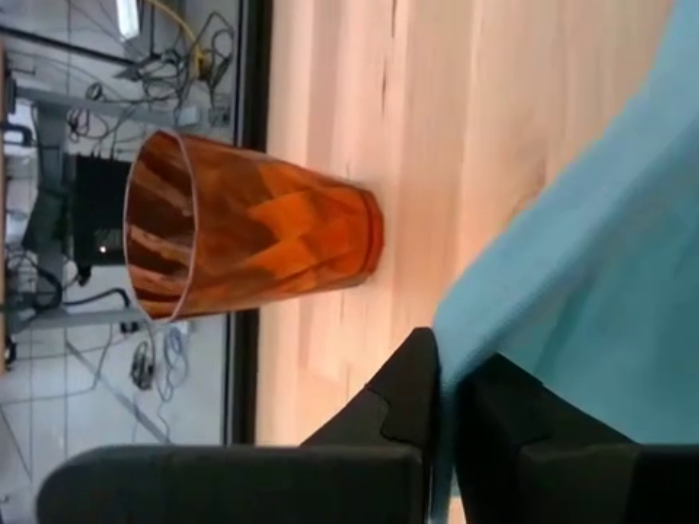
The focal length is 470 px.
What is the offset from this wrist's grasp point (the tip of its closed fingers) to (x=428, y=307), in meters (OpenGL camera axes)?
(0.021, -0.004, -0.138)

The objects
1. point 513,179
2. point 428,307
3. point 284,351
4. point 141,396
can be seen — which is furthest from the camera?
point 141,396

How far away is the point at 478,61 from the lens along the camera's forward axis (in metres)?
0.221

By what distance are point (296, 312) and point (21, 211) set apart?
7.840ft

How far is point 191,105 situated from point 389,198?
2.415m

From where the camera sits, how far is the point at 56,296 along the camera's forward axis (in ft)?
7.444

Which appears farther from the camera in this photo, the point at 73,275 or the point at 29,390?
the point at 29,390

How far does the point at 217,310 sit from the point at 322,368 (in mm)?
116

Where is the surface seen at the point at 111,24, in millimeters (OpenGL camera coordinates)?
(-1311, 1321, -2755)

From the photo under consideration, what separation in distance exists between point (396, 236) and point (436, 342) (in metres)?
0.174

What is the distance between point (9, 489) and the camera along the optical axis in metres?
4.536

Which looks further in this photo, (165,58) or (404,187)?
(165,58)

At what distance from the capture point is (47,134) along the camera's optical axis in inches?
88.11

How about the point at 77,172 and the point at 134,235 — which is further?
the point at 77,172

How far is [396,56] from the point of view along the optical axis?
262 millimetres

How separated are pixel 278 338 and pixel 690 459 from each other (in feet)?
1.096

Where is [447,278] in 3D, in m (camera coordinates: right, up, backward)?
(0.050, -0.009, -0.236)

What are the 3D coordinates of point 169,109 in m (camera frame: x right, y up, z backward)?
(-0.932, 0.796, -2.572)

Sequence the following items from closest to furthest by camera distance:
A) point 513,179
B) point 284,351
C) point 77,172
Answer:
1. point 513,179
2. point 284,351
3. point 77,172

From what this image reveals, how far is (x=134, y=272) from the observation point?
0.247 metres

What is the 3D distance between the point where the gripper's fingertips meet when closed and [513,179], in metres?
0.127

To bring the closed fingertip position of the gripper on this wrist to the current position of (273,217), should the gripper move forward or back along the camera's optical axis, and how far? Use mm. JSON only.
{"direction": "forward", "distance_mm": 112}

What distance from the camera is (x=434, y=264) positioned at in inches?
9.54

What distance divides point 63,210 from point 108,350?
1.549 m

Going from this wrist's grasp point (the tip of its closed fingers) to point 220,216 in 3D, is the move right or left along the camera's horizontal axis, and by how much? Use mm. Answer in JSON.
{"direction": "left", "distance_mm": 74}

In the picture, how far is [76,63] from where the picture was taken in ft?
8.422

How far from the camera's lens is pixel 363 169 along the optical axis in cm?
28.4
